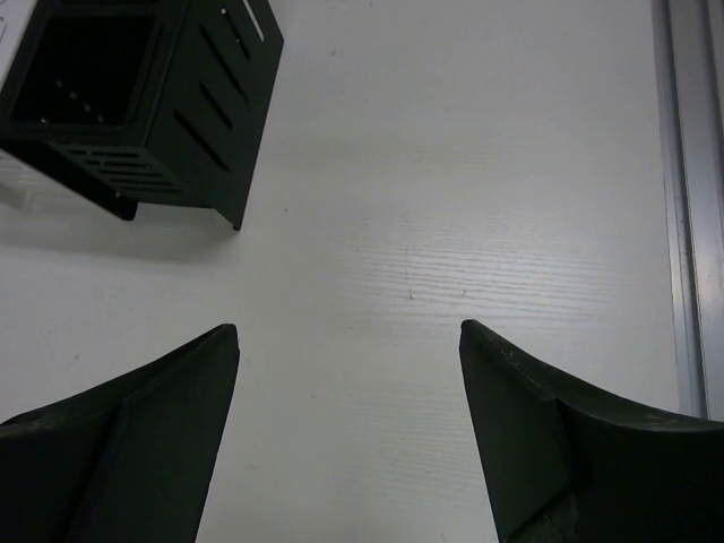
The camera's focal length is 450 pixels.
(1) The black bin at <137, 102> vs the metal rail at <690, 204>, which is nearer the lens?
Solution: the black bin
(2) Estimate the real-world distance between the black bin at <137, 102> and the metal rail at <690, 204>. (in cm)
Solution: 37.6 cm
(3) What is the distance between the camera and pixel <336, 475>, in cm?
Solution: 30.3 cm
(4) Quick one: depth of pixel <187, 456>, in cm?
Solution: 10.6 cm
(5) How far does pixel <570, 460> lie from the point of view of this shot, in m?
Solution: 0.070 m
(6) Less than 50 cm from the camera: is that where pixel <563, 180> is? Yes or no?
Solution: yes
